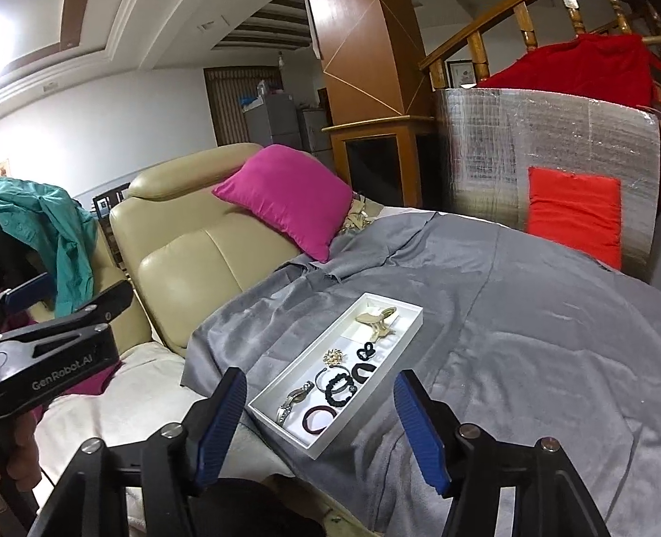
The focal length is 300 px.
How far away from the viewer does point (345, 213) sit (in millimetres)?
1002

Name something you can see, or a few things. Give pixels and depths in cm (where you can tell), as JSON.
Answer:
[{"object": "grey cloth-covered table", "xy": [528, 341], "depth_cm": 46.0}, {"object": "black beaded bracelet", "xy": [339, 387]}, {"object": "small gold brooch", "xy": [334, 356], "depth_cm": 51.9}, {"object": "long white rectangular tray", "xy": [401, 337], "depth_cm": 48.7}, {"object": "metal wristwatch", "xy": [293, 400], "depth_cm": 44.3}, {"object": "dark red ring-shaped bangle", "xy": [318, 418]}]

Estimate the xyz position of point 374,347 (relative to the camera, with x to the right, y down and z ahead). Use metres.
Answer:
(0.081, 0.145, 0.525)

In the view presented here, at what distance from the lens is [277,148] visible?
3.116 feet

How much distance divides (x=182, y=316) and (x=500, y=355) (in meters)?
0.746

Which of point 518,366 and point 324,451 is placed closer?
point 324,451

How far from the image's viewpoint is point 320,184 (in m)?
0.939

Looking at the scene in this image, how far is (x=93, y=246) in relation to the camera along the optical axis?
72.7 centimetres

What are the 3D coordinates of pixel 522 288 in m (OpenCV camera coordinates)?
(0.486, 0.038, 0.630)

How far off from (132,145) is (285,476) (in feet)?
13.936

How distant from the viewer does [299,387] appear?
0.473 meters

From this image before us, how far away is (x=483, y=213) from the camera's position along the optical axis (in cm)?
118.4

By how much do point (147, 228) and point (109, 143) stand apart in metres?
3.497

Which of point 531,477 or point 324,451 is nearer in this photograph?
point 531,477

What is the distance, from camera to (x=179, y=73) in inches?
129.55

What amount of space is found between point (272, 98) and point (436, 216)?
4160 mm

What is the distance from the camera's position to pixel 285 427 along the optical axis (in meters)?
0.407

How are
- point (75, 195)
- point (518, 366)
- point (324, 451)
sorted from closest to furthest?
1. point (324, 451)
2. point (518, 366)
3. point (75, 195)
